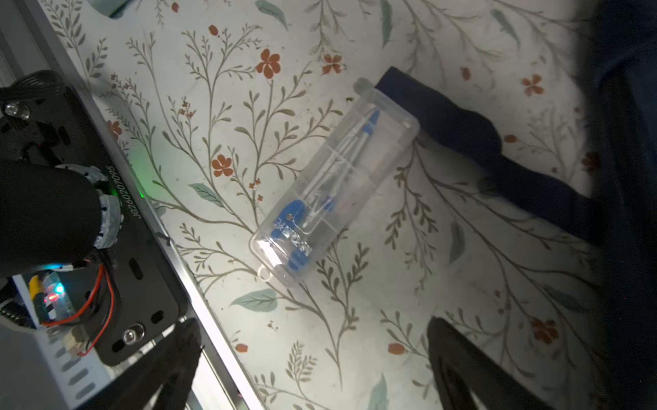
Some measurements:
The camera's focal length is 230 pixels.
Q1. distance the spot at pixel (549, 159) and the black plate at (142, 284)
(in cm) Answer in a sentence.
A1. The vector from the spot at pixel (549, 159) to the black plate at (142, 284) has a length of 28.3 centimetres.

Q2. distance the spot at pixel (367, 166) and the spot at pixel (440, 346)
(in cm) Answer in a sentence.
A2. The vector from the spot at pixel (367, 166) to the spot at pixel (440, 346) has a length of 10.2 centimetres.

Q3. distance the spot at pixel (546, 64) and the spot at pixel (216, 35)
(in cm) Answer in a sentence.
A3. The vector from the spot at pixel (546, 64) to the spot at pixel (216, 35) has a length of 22.9 centimetres.

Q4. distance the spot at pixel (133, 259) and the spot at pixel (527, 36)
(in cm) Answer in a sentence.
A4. The vector from the spot at pixel (133, 259) to the spot at pixel (527, 36) has a length of 30.4 centimetres.

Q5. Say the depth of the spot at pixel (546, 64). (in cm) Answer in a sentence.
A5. The spot at pixel (546, 64) lies at roughly 15.0 centimetres from the camera.

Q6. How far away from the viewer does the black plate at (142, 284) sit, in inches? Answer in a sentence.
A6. The distance from the camera to the black plate at (142, 284) is 6.4 inches.

